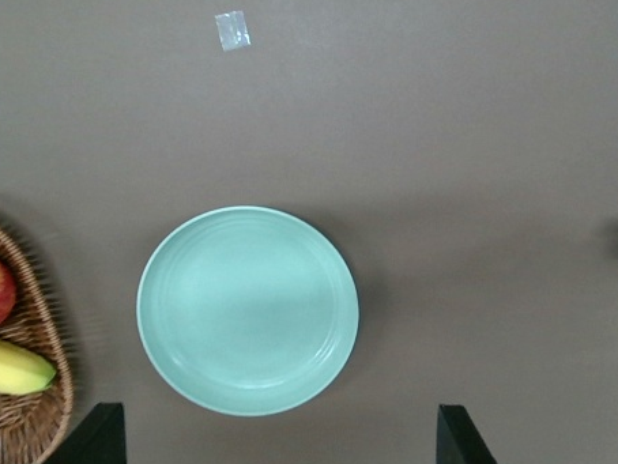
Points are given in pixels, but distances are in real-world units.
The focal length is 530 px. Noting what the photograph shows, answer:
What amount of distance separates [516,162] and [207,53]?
290 millimetres

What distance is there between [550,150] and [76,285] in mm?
452

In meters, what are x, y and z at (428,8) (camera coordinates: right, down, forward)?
(0.102, -0.190, 0.441)

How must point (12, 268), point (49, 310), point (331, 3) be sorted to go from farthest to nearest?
point (49, 310) > point (12, 268) > point (331, 3)

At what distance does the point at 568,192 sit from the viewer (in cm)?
47.7

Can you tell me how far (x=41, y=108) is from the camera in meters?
0.458

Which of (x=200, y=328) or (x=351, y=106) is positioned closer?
(x=351, y=106)

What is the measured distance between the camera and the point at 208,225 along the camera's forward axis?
0.467 m

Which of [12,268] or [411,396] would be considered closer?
[12,268]

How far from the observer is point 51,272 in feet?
1.612

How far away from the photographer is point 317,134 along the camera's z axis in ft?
1.524

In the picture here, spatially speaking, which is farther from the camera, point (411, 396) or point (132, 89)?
point (411, 396)

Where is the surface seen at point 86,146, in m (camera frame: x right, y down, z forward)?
(-0.197, -0.076, 0.466)

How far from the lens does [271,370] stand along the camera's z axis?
1.661 feet

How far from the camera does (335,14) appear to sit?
1.450ft

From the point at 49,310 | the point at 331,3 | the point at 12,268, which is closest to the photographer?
the point at 331,3

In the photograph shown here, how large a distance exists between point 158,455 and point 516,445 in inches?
14.18

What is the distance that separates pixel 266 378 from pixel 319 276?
113 mm

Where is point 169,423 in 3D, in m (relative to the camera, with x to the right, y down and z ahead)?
(-0.138, 0.189, 0.526)

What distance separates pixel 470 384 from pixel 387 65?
0.314 meters

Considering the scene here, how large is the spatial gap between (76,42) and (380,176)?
287 millimetres

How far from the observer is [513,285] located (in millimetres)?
496

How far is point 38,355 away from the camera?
49.4 cm
